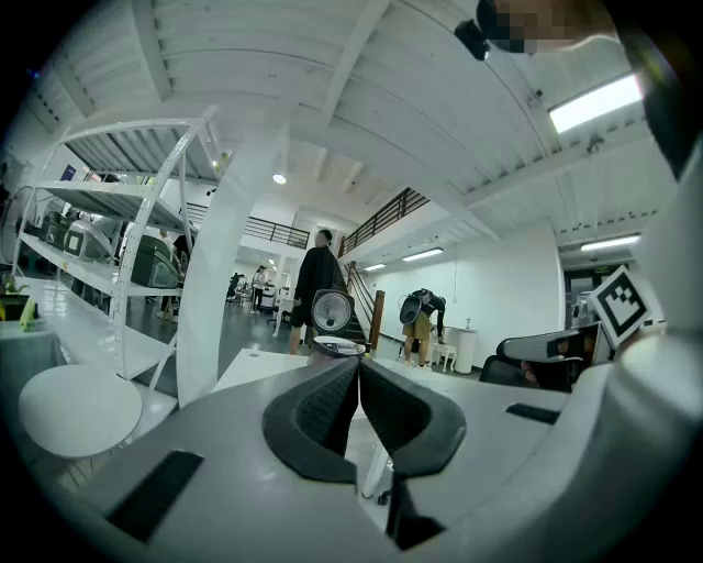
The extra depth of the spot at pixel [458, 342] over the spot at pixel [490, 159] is 1.28 m.
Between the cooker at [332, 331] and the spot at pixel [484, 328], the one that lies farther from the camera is the spot at pixel [484, 328].
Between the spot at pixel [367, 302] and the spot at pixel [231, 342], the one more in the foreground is the spot at pixel [231, 342].
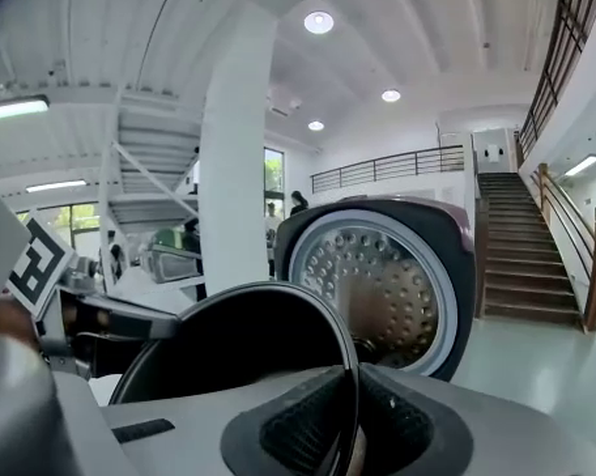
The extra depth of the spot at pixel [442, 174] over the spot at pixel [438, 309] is 4.24 m.
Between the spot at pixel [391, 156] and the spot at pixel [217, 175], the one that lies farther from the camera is the spot at pixel [391, 156].
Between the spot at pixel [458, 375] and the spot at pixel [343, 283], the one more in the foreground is the spot at pixel [343, 283].
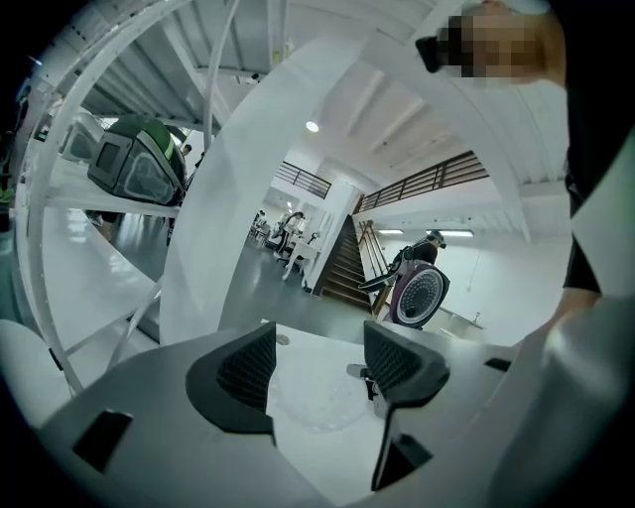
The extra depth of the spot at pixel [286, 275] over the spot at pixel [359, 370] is 2.41 m.
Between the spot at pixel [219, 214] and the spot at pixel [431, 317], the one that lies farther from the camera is the spot at pixel [431, 317].
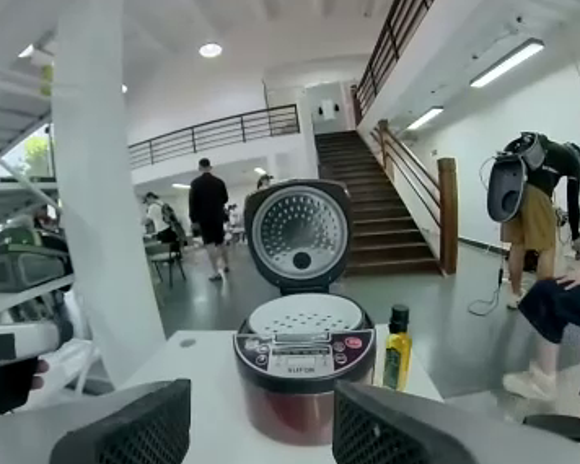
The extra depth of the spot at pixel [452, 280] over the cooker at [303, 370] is 2.13 m.
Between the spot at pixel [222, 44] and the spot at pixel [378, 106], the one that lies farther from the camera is the spot at pixel [222, 44].
